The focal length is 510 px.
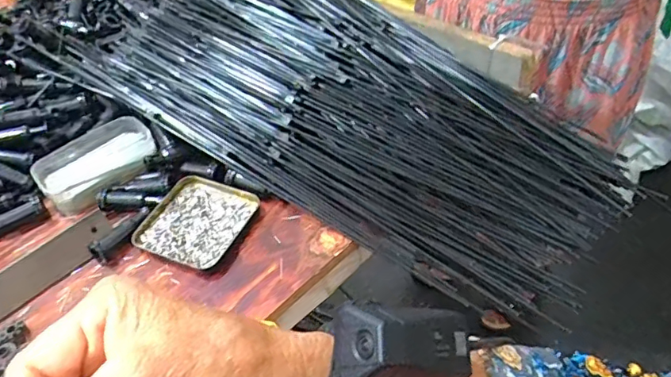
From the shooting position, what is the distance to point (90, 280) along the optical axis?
0.471m

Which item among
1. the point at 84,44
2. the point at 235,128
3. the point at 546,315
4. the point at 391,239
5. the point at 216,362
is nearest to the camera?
the point at 216,362

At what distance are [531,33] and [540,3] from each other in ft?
0.137

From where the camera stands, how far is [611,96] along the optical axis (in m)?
0.684

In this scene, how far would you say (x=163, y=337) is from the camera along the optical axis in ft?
0.663

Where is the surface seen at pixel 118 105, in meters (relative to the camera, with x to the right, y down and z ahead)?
(-0.250, -0.095, 0.588)

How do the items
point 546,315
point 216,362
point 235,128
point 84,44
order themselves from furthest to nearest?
point 84,44 → point 235,128 → point 546,315 → point 216,362

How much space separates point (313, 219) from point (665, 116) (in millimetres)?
1185

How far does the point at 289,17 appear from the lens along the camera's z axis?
0.569 m

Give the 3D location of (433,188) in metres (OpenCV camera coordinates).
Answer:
(0.093, 0.000, 0.486)

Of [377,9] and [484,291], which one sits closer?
[484,291]

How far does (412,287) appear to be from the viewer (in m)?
0.465

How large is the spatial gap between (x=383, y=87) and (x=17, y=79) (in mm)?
427

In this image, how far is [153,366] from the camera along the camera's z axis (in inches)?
7.48

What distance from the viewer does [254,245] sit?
0.483 metres

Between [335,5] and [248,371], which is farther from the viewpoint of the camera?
[335,5]

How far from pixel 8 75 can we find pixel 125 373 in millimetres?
548

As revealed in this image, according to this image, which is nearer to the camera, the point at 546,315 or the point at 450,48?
the point at 546,315

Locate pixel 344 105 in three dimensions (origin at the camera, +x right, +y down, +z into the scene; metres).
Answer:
(0.009, -0.085, 0.525)

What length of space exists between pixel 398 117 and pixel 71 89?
0.384m

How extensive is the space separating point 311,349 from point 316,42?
393mm

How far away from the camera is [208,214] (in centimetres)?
50.9

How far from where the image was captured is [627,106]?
730 millimetres
